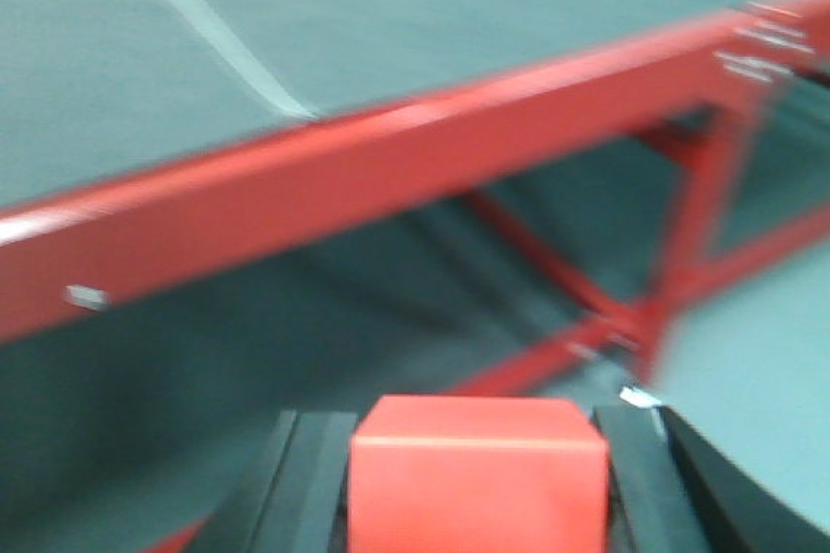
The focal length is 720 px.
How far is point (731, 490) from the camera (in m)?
0.090
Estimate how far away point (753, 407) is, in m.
1.305
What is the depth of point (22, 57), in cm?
75.7
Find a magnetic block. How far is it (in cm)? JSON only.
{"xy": [477, 496], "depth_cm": 9.7}
